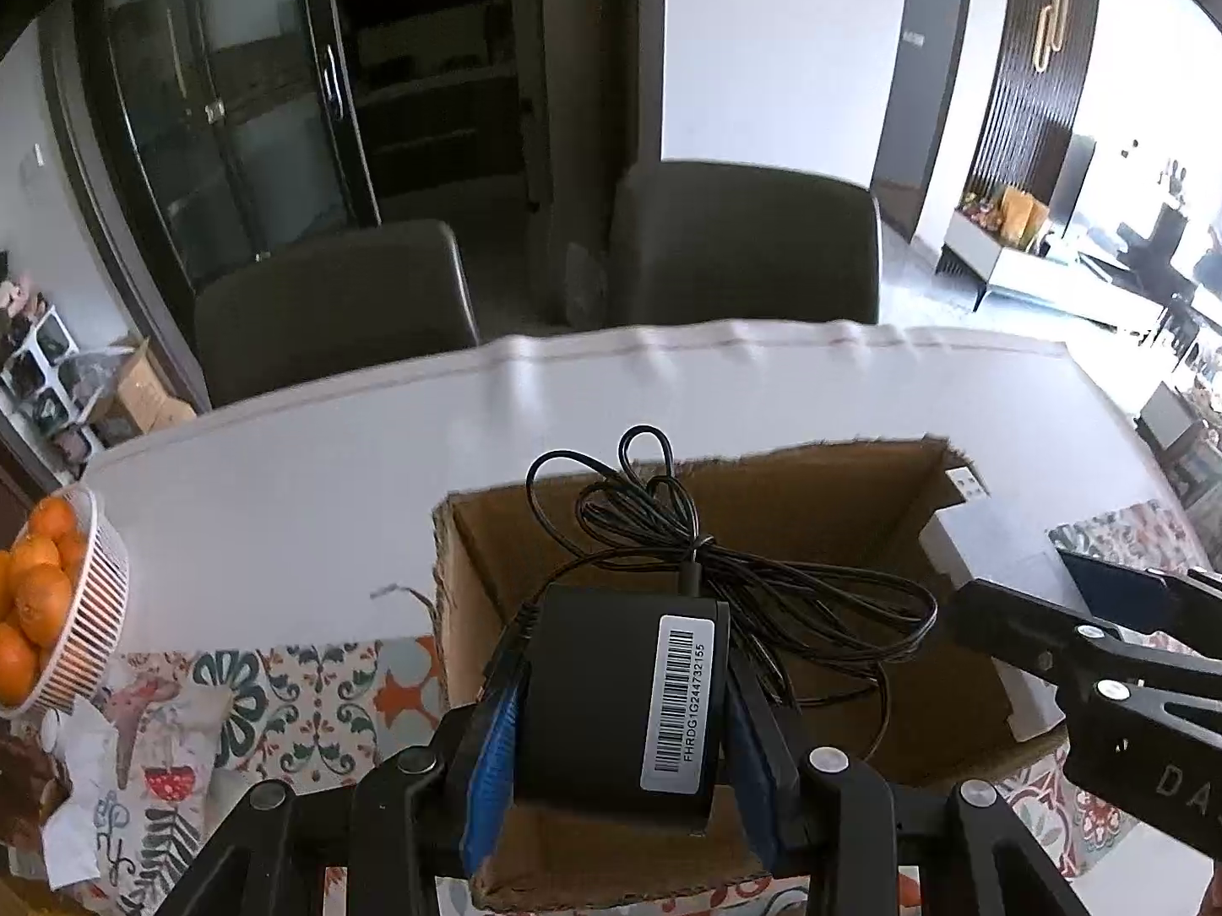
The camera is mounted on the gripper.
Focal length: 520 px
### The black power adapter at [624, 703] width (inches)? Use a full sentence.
To grasp the black power adapter at [624, 703], the gripper must open about 1.6 in.

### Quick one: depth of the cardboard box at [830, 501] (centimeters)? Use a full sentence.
In camera coordinates, the cardboard box at [830, 501] has a depth of 22.4 cm.

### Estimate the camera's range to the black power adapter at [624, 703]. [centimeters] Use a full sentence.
The black power adapter at [624, 703] is at a depth of 10.0 cm.

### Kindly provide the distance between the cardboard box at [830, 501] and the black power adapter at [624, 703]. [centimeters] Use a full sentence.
The distance of the cardboard box at [830, 501] from the black power adapter at [624, 703] is about 16.3 cm.

